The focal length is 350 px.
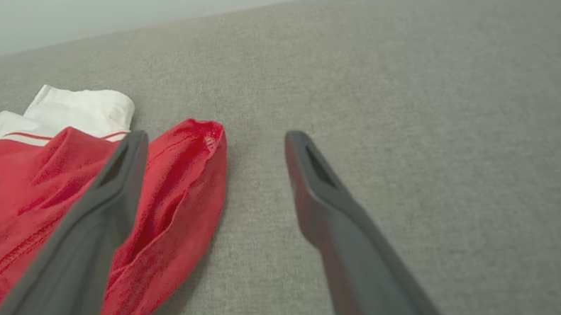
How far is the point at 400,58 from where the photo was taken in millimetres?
311

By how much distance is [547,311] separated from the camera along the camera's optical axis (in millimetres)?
189

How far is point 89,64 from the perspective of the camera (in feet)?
1.193

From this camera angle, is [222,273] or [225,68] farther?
[225,68]

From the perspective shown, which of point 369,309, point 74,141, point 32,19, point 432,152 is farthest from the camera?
point 32,19

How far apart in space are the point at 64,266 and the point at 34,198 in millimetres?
142

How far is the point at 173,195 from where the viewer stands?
0.634ft

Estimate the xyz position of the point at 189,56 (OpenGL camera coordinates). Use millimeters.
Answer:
(-95, 107, -346)

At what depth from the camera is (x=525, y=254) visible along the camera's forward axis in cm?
20.5

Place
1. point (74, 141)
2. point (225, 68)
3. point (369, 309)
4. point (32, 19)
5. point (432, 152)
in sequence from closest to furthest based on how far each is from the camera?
point (369, 309) → point (74, 141) → point (432, 152) → point (225, 68) → point (32, 19)

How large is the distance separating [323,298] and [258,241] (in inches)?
1.78

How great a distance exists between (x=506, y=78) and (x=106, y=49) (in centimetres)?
40.1

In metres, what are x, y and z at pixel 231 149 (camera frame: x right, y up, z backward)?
(-0.036, 0.006, -0.254)

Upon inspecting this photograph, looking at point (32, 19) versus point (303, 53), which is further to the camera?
point (32, 19)

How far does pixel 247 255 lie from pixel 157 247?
5.6 cm

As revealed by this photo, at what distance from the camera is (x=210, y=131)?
0.738 feet

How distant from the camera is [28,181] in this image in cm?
17.7

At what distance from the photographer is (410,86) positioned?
285mm

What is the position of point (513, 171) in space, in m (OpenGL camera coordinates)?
(0.137, -0.007, -0.234)

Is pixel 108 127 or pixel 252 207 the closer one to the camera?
pixel 252 207

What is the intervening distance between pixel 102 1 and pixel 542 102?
0.607 metres

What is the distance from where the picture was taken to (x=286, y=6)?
414 mm

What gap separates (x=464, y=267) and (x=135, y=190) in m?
0.180
